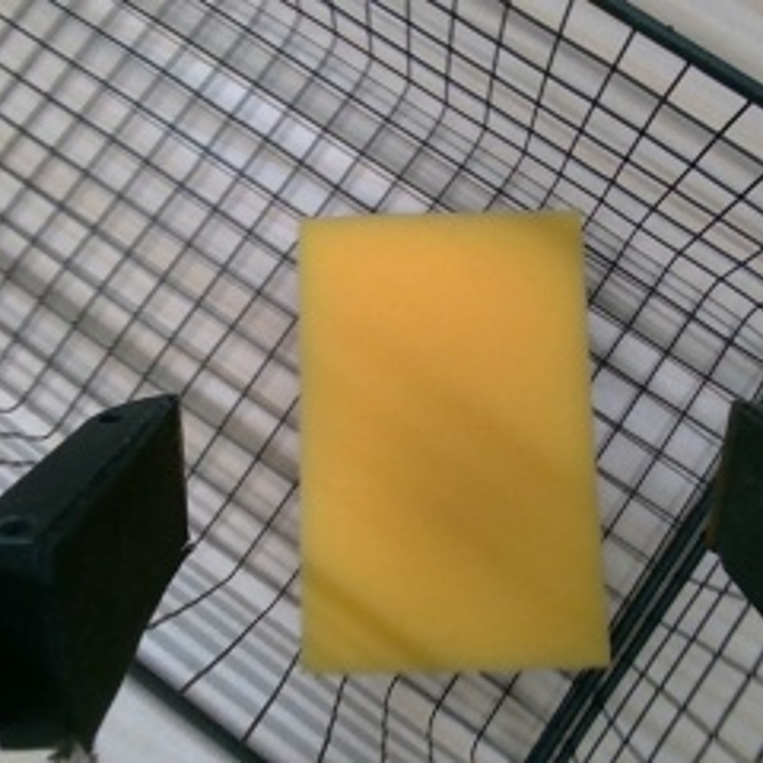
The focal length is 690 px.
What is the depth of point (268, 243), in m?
0.202
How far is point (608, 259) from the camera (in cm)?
20.0
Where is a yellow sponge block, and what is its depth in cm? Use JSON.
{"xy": [449, 475], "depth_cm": 15.8}
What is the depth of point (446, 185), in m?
0.202
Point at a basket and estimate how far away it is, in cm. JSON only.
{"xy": [17, 179], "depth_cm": 20.7}
